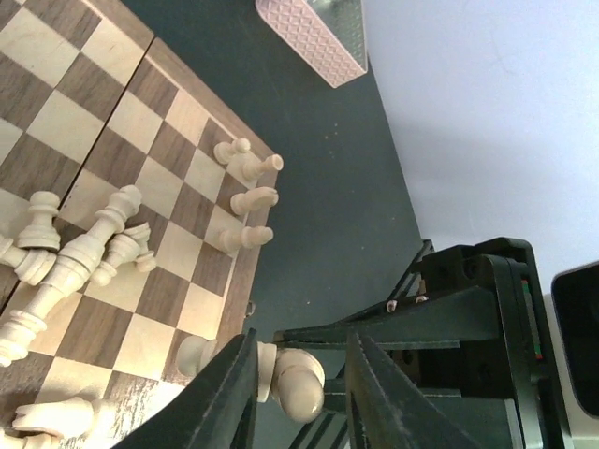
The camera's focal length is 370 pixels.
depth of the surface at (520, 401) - 12.6 cm.
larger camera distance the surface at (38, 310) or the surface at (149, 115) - The surface at (149, 115).
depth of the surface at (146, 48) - 24.1 cm.
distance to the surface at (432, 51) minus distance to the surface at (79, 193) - 46.7 cm.
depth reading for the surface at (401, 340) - 12.8 cm.
